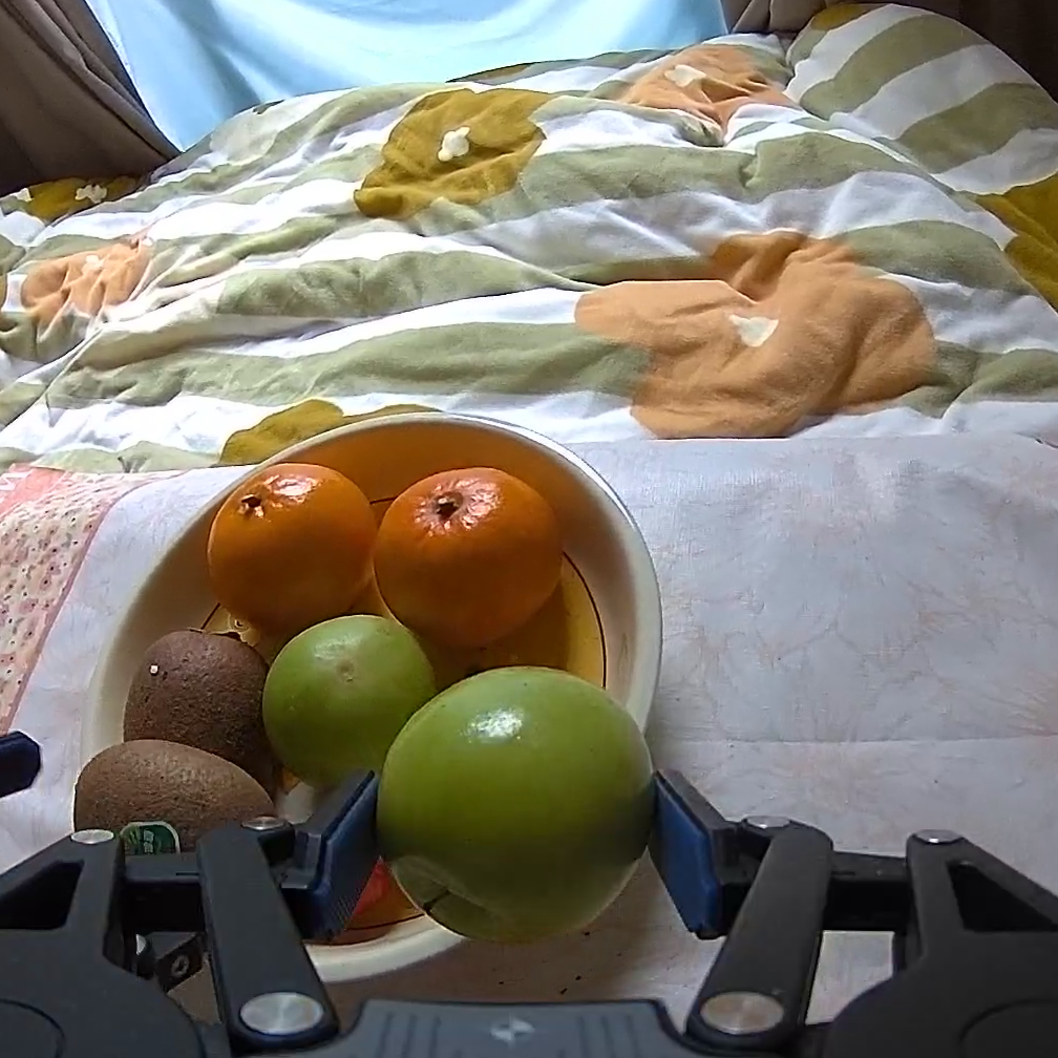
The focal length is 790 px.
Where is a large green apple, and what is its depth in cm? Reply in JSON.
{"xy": [517, 787], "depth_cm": 11.6}
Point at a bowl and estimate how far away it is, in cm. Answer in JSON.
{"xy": [599, 626], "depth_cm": 24.3}
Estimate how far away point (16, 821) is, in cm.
27.7
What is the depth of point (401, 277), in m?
0.723
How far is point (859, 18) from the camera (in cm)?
70.8
